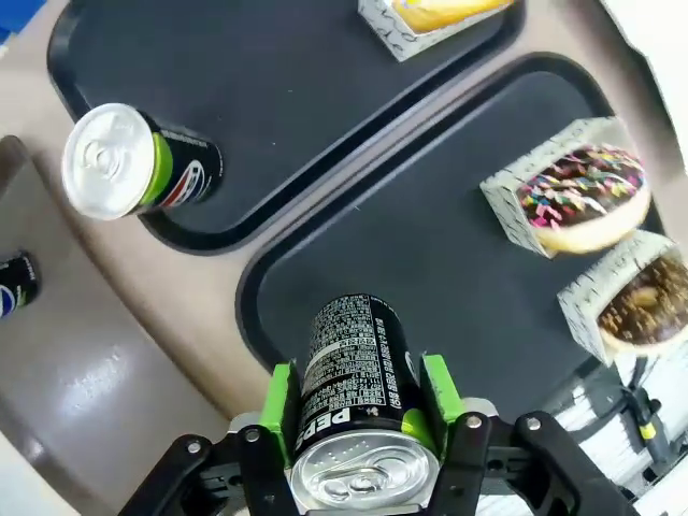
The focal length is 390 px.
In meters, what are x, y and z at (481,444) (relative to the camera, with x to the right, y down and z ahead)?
(0.038, 0.050, 0.096)

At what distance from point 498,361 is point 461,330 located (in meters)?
0.05

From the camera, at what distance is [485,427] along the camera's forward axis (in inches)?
4.04

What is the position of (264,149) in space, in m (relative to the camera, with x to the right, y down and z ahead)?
(-0.054, -0.078, 0.258)

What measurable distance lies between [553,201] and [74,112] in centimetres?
34.9

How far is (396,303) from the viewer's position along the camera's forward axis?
0.937 ft

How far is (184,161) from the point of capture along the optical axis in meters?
0.18

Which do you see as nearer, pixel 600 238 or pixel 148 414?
pixel 600 238

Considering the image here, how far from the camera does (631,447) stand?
53.3 cm

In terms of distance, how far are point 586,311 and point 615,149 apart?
120 millimetres

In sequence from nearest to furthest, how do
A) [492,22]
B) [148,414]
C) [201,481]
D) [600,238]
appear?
[201,481] → [600,238] → [492,22] → [148,414]

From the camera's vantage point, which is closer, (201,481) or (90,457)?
(201,481)

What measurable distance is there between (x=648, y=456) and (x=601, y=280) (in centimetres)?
63.0

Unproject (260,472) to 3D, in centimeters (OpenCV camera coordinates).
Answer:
(-2.3, 5.7, 9.4)

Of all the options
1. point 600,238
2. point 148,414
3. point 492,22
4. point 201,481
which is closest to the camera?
point 201,481

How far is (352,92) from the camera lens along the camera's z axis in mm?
251

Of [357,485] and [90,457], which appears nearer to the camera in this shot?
[357,485]

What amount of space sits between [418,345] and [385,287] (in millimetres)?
55

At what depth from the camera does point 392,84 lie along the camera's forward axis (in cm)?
25.1

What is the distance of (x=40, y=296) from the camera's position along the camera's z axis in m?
0.27

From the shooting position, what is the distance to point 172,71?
0.791ft

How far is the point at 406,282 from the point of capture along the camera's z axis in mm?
282

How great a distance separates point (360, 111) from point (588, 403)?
0.53 metres
